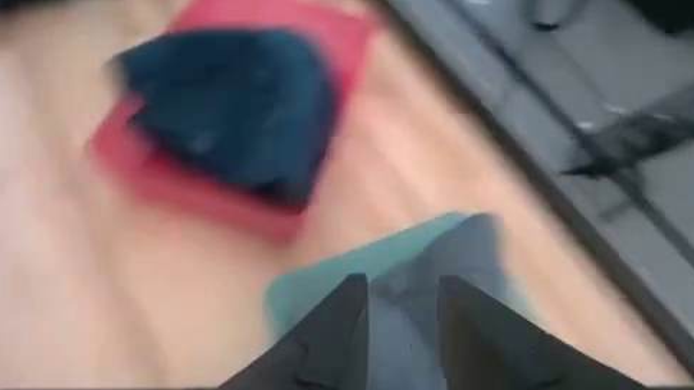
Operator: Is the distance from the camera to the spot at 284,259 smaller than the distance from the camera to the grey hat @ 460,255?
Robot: No.
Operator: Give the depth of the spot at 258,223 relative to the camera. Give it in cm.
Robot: About 38.8 centimetres.
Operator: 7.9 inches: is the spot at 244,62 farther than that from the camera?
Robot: Yes.
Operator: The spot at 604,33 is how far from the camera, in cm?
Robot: About 197.8 centimetres.
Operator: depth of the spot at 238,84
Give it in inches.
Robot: About 16.6 inches.
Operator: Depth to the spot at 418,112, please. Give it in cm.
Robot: About 53.1 centimetres.
